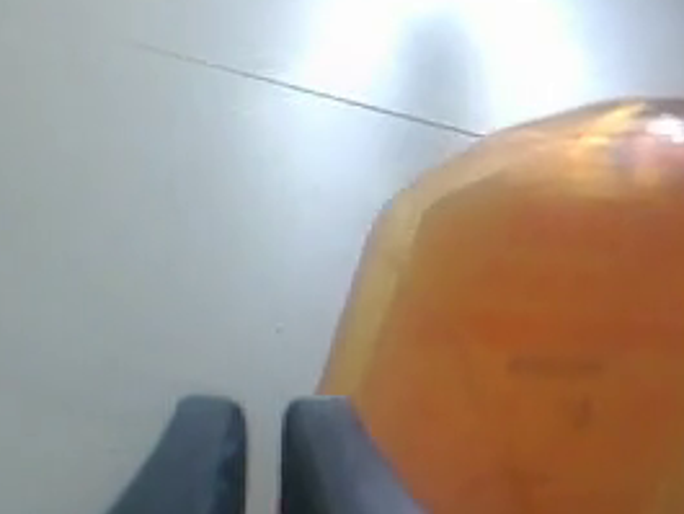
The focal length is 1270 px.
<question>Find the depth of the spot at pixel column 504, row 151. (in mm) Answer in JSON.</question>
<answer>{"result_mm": 154}</answer>
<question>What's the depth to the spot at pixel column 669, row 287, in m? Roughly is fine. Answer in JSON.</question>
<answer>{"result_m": 0.13}</answer>
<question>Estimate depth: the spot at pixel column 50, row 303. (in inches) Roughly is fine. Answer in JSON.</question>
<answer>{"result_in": 16}</answer>
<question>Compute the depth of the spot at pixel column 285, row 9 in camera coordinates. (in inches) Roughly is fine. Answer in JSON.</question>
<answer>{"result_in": 25}</answer>
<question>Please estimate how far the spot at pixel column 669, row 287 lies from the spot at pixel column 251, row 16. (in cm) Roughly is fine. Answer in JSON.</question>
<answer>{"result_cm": 52}</answer>
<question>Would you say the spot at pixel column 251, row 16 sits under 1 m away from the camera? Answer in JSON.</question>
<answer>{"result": true}</answer>
